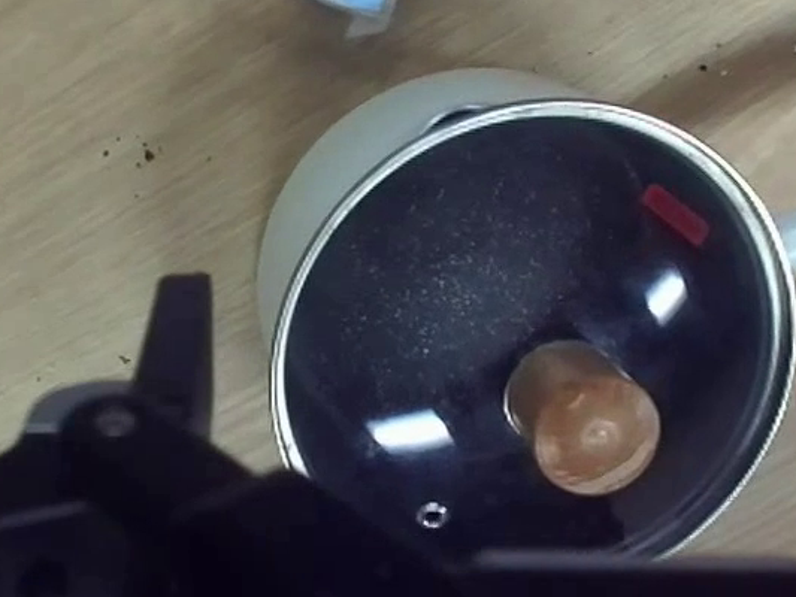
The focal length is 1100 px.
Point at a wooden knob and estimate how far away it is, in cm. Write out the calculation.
Position in the image: (593, 429)
Opposite edges: (538, 348), (629, 484)
Apparent span = sqrt((629 - 538)^2 + (484 - 348)^2) = 164 px
Physical span ≈ 4.3 cm
Distance from the camera = focal length * physical span / apparent span = 1100 * 4.3 / 164 = 28.8 cm
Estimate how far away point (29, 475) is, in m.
0.11
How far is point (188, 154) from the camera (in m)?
0.40
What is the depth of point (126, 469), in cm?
10.7
